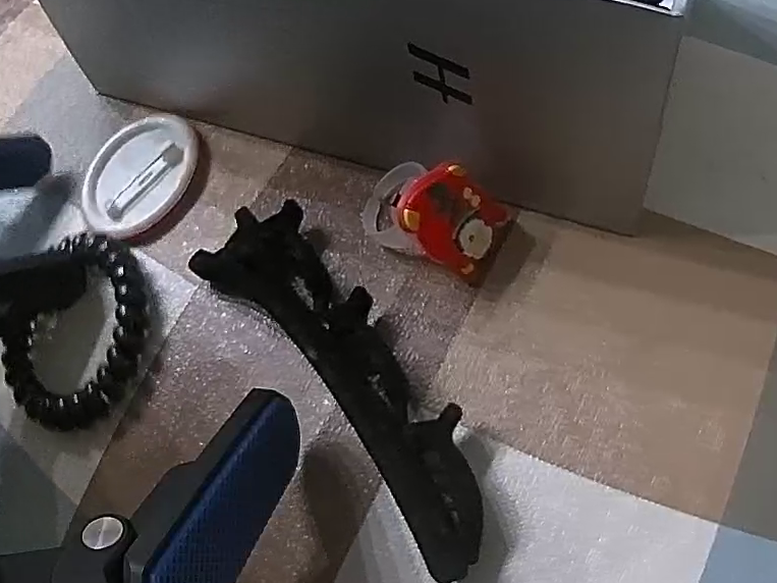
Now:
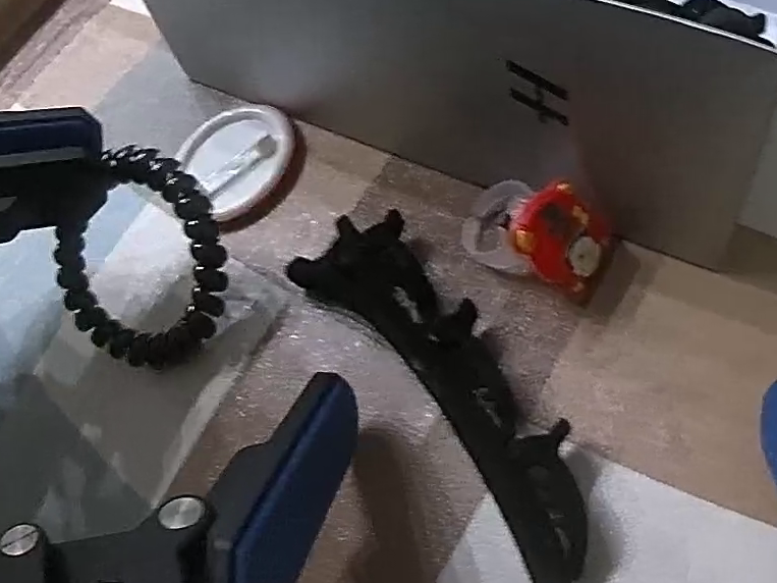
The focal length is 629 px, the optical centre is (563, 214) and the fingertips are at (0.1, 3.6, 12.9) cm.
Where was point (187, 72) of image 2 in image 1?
[94, 85]
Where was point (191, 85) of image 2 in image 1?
[98, 97]
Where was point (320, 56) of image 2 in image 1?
[222, 55]
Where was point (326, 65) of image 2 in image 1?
[228, 64]
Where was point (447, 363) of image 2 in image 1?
[341, 351]
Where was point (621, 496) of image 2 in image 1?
[515, 479]
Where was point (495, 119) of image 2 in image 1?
[397, 103]
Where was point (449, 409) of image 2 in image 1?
[343, 397]
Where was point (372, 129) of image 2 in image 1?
[274, 123]
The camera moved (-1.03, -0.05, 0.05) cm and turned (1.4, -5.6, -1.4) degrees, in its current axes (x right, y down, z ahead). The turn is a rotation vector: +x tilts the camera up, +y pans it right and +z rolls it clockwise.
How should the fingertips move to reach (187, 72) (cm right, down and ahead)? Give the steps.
In image 1: (94, 85)
Lens distortion: too large to triangulate
Depth by eye: about 17.8 cm
Right of the camera: about -12.5 cm
Down from the camera: about -4.7 cm
Offset = (right, down, depth) - fingertips = (-12.5, -4.7, 17.8) - (0.1, 3.6, 12.9) = (-12.6, -8.3, 4.9) cm
Between the fingers? no
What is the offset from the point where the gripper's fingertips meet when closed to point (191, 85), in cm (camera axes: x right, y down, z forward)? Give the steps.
In image 1: (98, 97)
Lens distortion: too large to triangulate
Depth by eye: about 18.1 cm
Right of the camera: about -12.5 cm
Down from the camera: about -4.3 cm
Offset = (right, down, depth) - fingertips = (-12.5, -4.3, 18.1) - (0.1, 3.6, 12.9) = (-12.6, -7.9, 5.2) cm
Between the fingers? no
